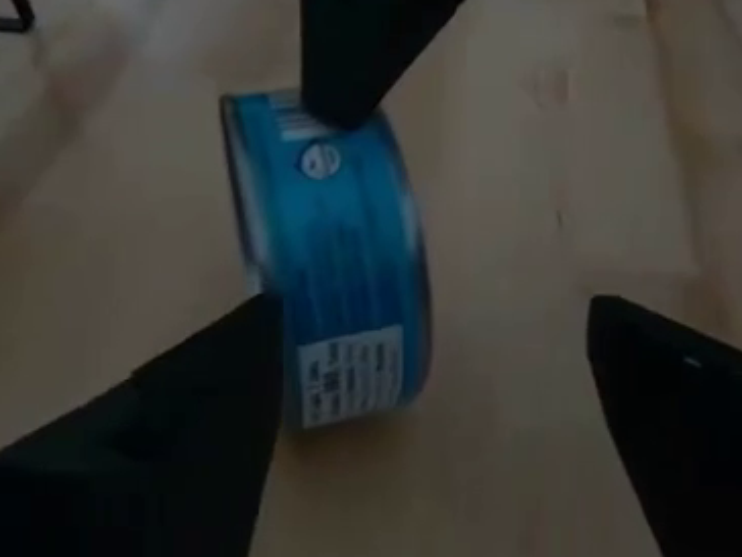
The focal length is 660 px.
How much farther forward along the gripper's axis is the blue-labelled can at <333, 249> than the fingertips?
~0.9 inches.
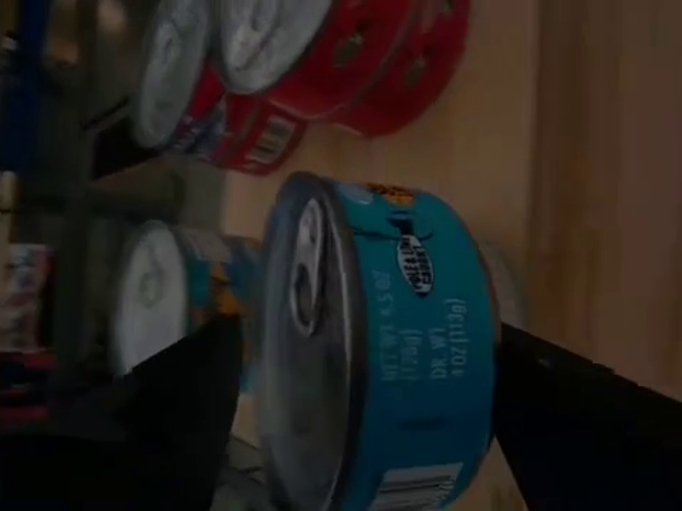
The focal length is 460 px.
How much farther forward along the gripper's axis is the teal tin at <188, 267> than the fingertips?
~3.2 inches.
